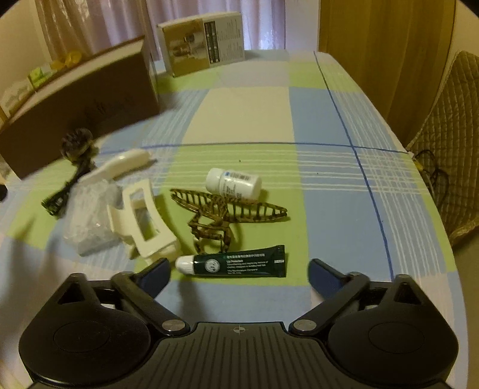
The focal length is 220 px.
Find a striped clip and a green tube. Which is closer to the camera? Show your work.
Striped clip: at (227, 211), depth ~ 19.6 cm
Green tube: at (236, 264), depth ~ 16.0 cm
Comparison: 16.0 < 19.6
Closer to the camera: green tube
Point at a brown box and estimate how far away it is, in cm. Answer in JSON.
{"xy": [78, 99], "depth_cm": 25.0}
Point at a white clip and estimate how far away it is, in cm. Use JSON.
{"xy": [143, 221], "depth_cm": 19.0}
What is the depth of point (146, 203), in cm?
18.5
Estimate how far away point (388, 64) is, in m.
0.48
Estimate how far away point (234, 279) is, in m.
0.17
